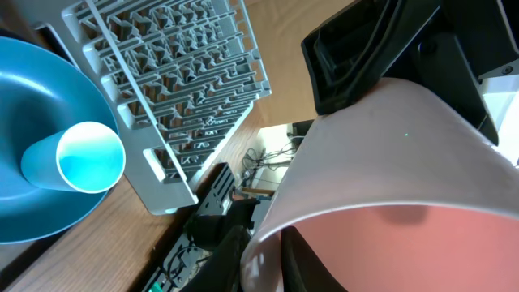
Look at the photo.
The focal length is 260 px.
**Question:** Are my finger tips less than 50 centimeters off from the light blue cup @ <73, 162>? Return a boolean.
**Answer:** true

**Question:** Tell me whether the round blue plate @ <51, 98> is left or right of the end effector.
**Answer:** left

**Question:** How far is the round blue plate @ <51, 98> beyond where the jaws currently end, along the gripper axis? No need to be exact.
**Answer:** 24 centimeters

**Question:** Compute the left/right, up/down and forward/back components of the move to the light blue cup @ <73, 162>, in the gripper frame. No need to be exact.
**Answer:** 23 centimeters left / 8 centimeters down / 20 centimeters forward

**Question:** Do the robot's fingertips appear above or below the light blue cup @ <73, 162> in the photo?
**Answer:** below

